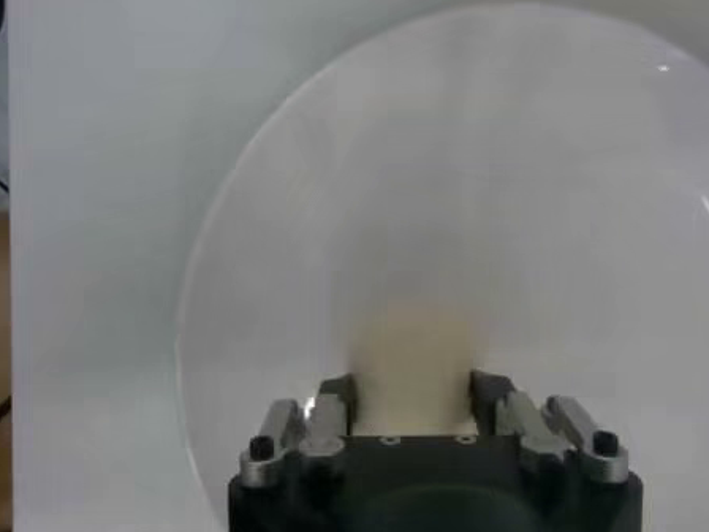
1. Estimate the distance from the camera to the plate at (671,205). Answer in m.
Depth: 0.249 metres.
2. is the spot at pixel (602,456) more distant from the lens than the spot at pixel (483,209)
nope
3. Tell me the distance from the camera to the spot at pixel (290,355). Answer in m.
0.240 metres or so.
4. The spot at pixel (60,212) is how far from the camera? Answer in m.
The camera is 0.240 metres from the spot at pixel (60,212).
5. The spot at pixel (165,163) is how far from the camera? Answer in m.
Its depth is about 0.241 metres.
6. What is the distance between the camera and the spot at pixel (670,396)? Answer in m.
Estimated at 0.262 metres.
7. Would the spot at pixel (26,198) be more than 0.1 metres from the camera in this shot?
yep
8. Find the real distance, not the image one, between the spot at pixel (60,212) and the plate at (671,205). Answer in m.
That's roughly 0.289 metres.
